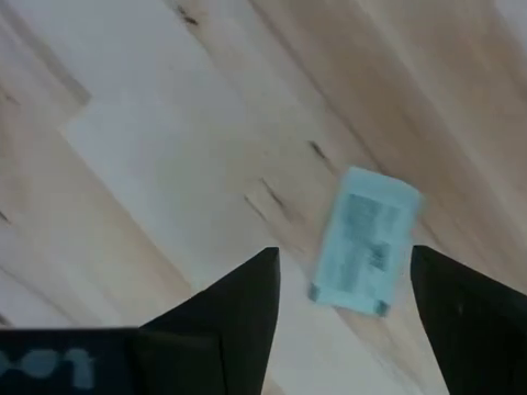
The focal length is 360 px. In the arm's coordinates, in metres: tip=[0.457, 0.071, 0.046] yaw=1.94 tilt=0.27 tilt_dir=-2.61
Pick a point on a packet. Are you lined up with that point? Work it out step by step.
Packet: pixel (365, 240)
Where the gripper would land: (345, 239)
Offset right in the picture ≈ 0.007 m
Offset up in the picture ≈ -0.001 m
Picture right, in the arm's axes = (cos(yaw), sin(yaw)) = (cos(1.94), sin(1.94)) = (-0.361, 0.933)
Picture up, in the arm's axes = (-sin(yaw), cos(yaw)) = (-0.933, -0.361)
Move = offset right · picture right + offset up · picture up = 0.007 · (-0.361, 0.933) + (-0.001) · (-0.933, -0.361) = (-0.002, 0.007) m
New position = tip + move = (0.457, 0.071) + (-0.002, 0.007) = (0.455, 0.078) m
Distance to move = √((-0.002)² + 0.007²) = 0.007 m
Lined up (within 0.02 m)? 0.007 < 0.02, so yes
